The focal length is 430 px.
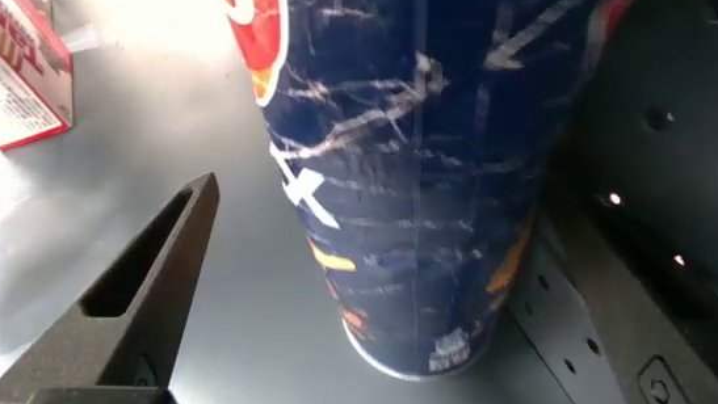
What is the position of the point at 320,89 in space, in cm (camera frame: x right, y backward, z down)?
(-0.7, -7.4, -1.9)

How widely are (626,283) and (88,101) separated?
14.06 inches

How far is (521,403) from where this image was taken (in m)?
0.176

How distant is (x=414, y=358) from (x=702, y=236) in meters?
0.097

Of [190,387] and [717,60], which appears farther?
[190,387]

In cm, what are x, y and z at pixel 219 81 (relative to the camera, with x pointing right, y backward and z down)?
(-10.2, -31.4, -8.8)

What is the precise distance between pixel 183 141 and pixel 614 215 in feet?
0.847

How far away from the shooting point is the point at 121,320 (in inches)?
2.94

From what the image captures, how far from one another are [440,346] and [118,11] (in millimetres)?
413

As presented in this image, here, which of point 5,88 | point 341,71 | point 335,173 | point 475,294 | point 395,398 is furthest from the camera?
point 5,88

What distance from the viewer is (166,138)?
28.7 cm

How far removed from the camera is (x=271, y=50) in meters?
0.072

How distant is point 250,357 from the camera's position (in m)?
0.197

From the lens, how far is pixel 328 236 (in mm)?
107

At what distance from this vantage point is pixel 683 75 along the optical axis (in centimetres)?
7.7

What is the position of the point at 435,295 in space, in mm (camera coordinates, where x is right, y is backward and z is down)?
(21, -120, 26)

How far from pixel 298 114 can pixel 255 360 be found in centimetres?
15.1

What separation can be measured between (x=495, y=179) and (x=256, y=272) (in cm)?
16.3

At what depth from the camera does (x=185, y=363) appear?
19.9 centimetres

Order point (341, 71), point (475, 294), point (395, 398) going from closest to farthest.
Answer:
point (341, 71)
point (475, 294)
point (395, 398)

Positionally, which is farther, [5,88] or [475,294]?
[5,88]

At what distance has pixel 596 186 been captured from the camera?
0.107 metres

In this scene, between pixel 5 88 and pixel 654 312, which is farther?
pixel 5 88
